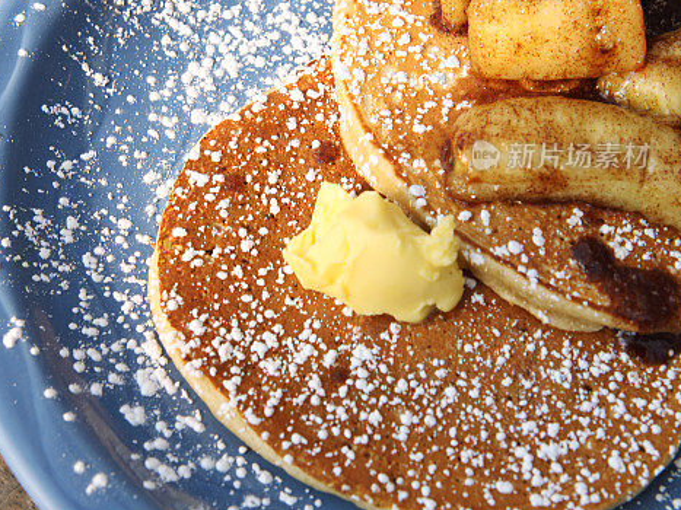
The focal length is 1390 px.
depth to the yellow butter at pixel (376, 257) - 31 cm
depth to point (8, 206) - 33 cm
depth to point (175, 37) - 37 cm
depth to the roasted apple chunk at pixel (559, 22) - 33 cm
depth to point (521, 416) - 31 cm
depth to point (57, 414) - 31 cm
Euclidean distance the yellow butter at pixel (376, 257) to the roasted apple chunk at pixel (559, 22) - 7 cm
